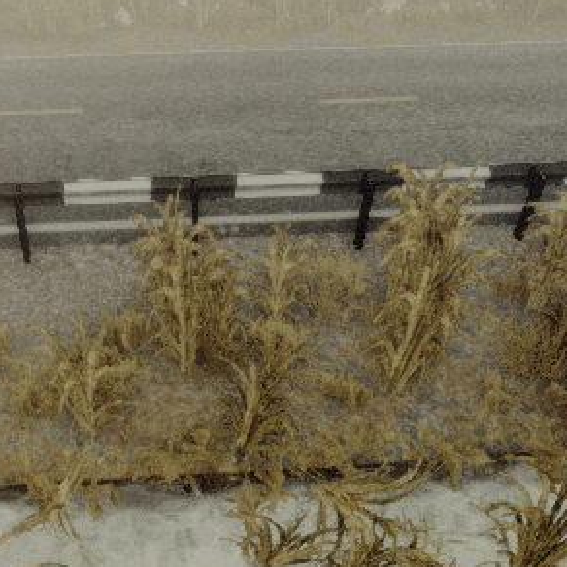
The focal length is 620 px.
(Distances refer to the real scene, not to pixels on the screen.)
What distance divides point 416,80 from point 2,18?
10061 mm

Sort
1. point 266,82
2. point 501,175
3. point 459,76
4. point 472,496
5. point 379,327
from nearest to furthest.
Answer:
point 472,496 → point 379,327 → point 501,175 → point 266,82 → point 459,76

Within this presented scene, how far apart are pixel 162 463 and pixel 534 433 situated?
3.34 m

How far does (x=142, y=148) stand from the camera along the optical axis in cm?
925

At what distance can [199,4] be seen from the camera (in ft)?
51.1

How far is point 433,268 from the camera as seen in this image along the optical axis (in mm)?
5315

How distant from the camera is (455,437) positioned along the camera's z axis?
5829 mm

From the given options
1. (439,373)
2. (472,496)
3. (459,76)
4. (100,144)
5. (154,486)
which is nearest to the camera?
(154,486)

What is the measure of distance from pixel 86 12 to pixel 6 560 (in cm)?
1480

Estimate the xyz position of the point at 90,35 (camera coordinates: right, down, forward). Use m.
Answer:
(-4.60, -5.84, 14.26)

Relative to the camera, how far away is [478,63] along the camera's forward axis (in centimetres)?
1368

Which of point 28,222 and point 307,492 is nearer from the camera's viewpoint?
point 307,492

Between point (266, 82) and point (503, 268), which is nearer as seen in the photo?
point (503, 268)

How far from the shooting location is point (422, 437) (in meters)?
5.77

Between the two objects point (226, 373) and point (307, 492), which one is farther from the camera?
point (226, 373)

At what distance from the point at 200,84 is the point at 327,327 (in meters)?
6.81

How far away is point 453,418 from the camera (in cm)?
592

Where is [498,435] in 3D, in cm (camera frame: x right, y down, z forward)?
(182, 136, 591)

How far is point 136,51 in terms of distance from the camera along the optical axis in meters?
14.1

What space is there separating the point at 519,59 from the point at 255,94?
5.97 meters

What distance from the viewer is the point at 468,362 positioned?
256 inches

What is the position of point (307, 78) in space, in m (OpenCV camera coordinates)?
(0.35, -3.88, 12.27)

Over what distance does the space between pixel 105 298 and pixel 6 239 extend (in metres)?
1.68
